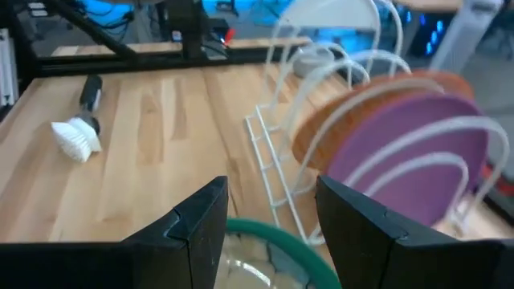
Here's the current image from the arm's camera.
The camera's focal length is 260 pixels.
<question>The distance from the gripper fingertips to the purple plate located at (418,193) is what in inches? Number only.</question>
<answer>9.8</answer>
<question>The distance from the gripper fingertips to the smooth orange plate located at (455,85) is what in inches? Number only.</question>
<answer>10.1</answer>
